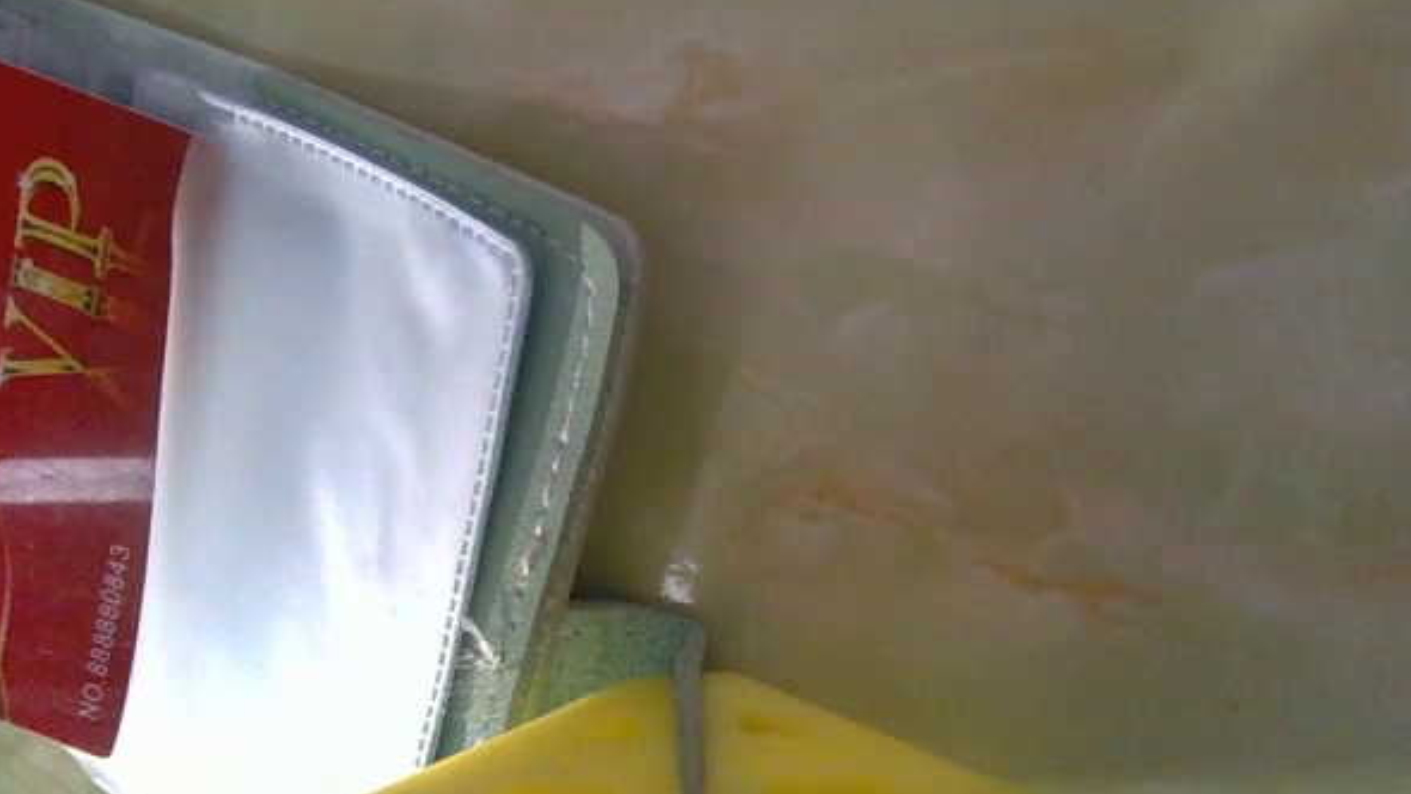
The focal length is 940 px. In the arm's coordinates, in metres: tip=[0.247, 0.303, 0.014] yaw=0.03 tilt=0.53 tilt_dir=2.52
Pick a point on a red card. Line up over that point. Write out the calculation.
Red card: pixel (39, 187)
Going straight down, the gripper lands at: (698, 710)
Offset right in the image: about -0.074 m
Offset up in the image: about 0.056 m
Image right, in the arm's axes = (cos(yaw), sin(yaw)) = (cos(0.03), sin(0.03)) = (1.000, 0.030)
Image up, in the arm's axes = (-sin(yaw), cos(yaw)) = (-0.030, 1.000)
Move = offset right * image right + offset up * image up = -0.074 * (1.000, 0.030) + 0.056 * (-0.030, 1.000) = (-0.076, 0.054) m
Goal = tip + move = (0.247, 0.303) + (-0.076, 0.054) = (0.171, 0.357) m
Distance to move = sqrt((-0.076)^2 + 0.054^2) = 0.093 m
Lined up before moving (within 0.02 m)? 0.093 >= 0.02, so no
